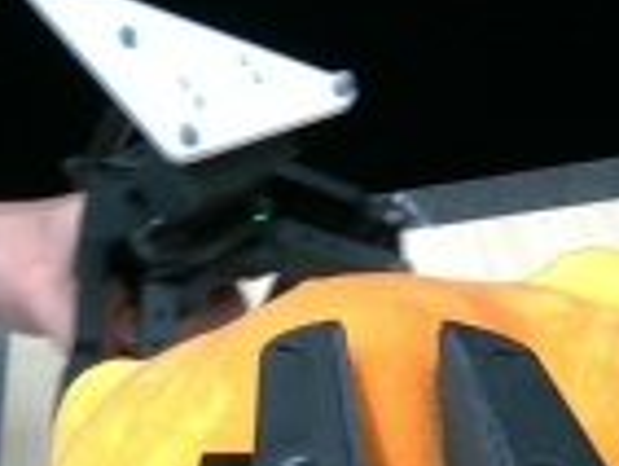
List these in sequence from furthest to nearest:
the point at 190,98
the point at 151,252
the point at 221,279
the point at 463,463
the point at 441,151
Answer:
the point at 441,151
the point at 221,279
the point at 151,252
the point at 190,98
the point at 463,463

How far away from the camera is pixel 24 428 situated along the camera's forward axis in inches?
18.14

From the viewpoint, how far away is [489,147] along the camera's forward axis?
135.1 cm

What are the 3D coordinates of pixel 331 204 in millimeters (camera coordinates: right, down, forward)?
(7, -9, 336)

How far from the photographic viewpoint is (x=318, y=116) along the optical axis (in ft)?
0.917

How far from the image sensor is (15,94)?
120.4 centimetres

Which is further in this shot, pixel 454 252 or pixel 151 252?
pixel 454 252

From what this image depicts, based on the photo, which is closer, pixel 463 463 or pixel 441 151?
pixel 463 463

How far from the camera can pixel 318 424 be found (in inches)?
3.29

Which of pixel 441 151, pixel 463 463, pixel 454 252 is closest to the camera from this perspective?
pixel 463 463

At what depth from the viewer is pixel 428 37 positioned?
123.9cm

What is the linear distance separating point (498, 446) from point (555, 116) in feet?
4.313

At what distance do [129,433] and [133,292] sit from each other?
19.7 cm

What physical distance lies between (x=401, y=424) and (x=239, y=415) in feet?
0.059

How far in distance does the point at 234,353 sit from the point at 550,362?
0.128 feet

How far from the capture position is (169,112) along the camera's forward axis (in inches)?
10.35

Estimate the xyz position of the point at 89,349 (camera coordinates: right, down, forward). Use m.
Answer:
(-0.064, 0.034, 0.276)

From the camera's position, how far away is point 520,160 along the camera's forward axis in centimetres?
137.2

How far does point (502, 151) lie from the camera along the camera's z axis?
135.8 centimetres

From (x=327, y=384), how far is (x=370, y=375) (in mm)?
20

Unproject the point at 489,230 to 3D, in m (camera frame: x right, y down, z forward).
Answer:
(0.105, 0.000, 0.562)

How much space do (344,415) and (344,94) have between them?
20.4cm
